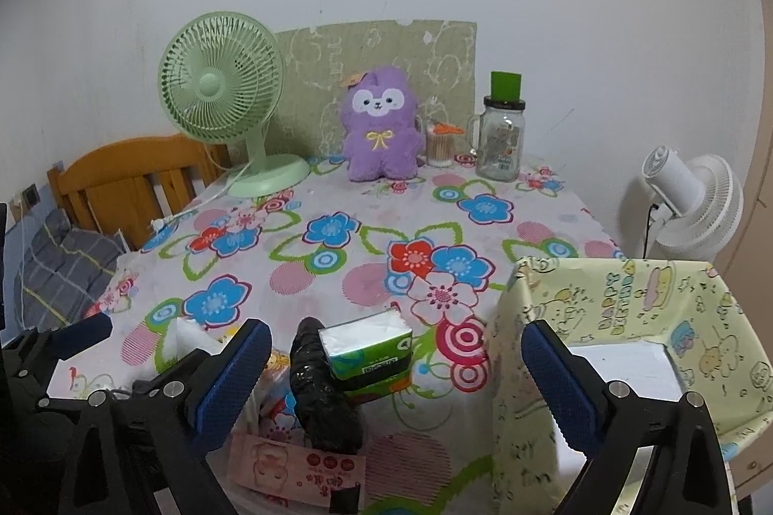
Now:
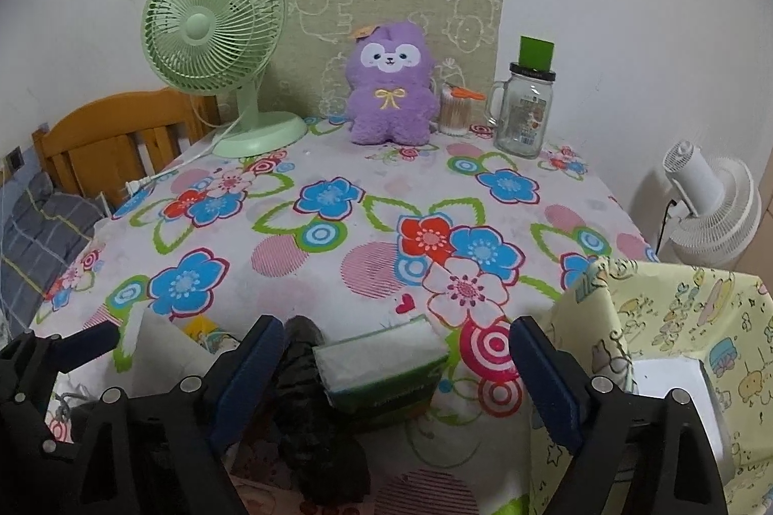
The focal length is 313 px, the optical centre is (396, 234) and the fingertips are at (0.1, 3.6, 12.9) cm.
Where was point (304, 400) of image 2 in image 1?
[313, 370]
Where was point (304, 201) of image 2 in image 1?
[311, 233]
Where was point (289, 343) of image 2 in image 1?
[301, 335]
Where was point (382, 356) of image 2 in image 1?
[367, 334]
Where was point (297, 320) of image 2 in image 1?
[308, 320]
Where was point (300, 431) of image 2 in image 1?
[308, 391]
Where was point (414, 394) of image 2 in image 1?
[392, 366]
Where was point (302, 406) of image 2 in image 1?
[311, 375]
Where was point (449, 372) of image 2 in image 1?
[427, 359]
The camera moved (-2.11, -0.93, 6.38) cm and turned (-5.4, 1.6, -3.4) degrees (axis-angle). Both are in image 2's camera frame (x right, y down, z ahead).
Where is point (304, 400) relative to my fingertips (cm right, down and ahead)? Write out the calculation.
In image 1: (313, 370)
Lens distortion: too large to triangulate
Estimated depth ≈ 12.6 cm
Right of the camera ≈ -4.2 cm
Down from the camera ≈ 7.7 cm
Offset = (right, down, depth) − fingertips = (-4.2, 7.7, 12.6) − (0.1, 3.6, 12.9) = (-4.3, 4.1, -0.3) cm
Would closing now pinch that exact spot? no
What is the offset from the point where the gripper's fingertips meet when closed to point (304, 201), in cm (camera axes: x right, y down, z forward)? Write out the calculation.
In image 1: (311, 233)
Lens distortion: small
With the camera's turn undone = (311, 233) rotated by (5.4, -1.6, 3.4) degrees = (302, 198)
Disparity in y = 198 − 201 = -3 px, too small to triangulate
Estimated depth ≈ 33.1 cm
Right of the camera ≈ -10.0 cm
Down from the camera ≈ -3.7 cm
Offset = (right, down, depth) − fingertips = (-10.0, -3.7, 33.1) − (0.1, 3.6, 12.9) = (-10.1, -7.3, 20.2) cm
Would closing now pinch that exact spot? no
